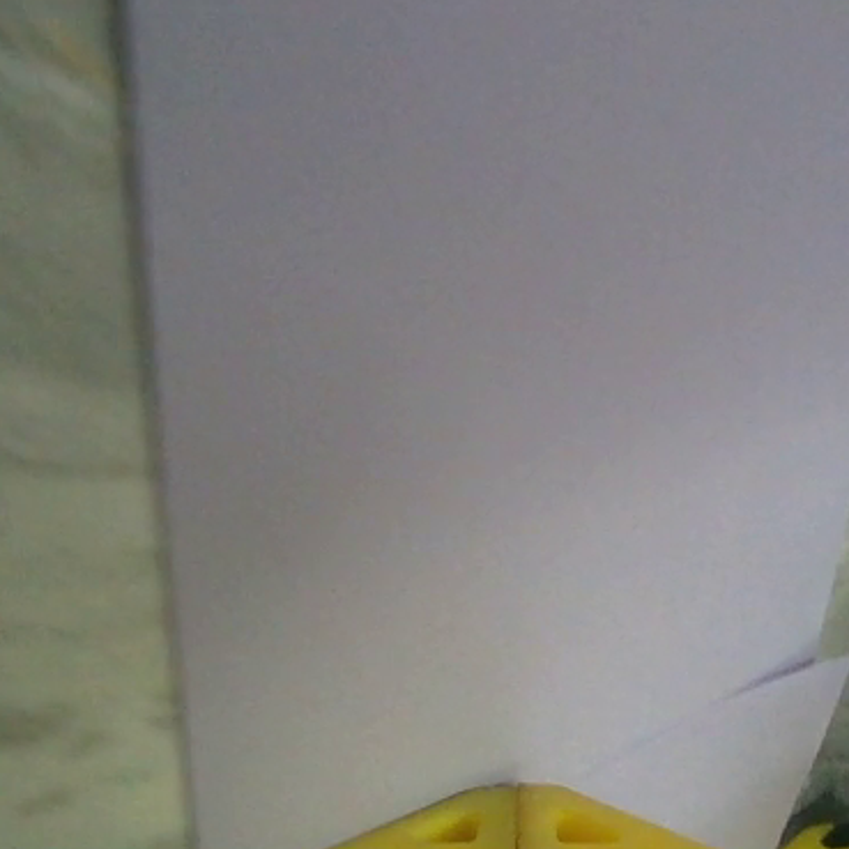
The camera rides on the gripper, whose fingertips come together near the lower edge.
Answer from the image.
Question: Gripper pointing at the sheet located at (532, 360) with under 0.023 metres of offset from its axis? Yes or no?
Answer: no

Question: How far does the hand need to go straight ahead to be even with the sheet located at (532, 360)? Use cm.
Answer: 0.5

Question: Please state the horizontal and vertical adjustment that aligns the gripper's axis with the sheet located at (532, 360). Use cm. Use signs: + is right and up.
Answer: (0.2, 4.9)

